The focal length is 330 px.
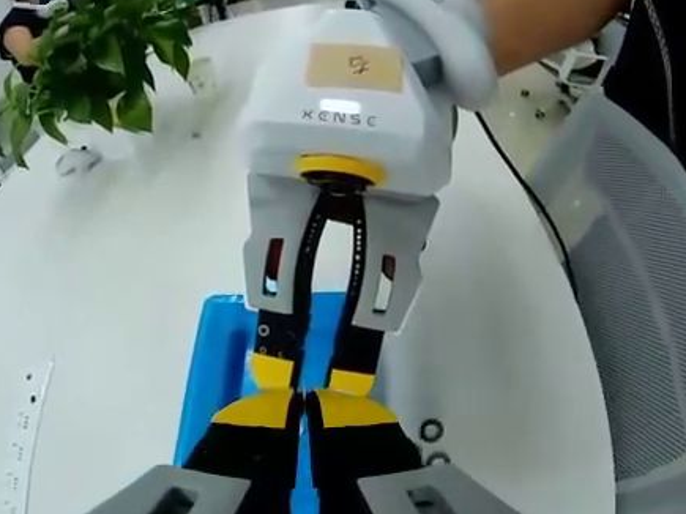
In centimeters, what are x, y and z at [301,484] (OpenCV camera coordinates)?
(-2.5, 17.0, 20.4)

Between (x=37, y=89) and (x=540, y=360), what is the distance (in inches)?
28.40

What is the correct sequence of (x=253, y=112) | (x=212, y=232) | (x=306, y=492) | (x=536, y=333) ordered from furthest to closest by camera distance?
(x=212, y=232) → (x=536, y=333) → (x=306, y=492) → (x=253, y=112)

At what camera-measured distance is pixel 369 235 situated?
147 mm

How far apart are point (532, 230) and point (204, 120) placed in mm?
564

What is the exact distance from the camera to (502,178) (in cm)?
39.5

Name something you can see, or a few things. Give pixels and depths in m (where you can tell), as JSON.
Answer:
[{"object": "container", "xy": [213, 368], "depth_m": 0.241}, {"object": "mesh chair", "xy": [674, 317]}]

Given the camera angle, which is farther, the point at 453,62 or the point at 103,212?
the point at 103,212

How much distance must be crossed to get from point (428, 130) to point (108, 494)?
1.148 feet

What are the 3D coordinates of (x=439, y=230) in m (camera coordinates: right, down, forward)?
(0.104, -0.027, 0.350)

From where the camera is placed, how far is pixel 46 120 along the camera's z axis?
0.334 meters

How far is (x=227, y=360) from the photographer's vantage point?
0.265 m

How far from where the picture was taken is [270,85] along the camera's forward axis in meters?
0.081

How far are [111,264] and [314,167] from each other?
1.256 feet

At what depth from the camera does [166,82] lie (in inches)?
28.60

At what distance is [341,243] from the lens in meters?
0.349

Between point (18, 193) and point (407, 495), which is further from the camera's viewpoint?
point (18, 193)

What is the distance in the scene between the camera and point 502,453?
21.0 cm
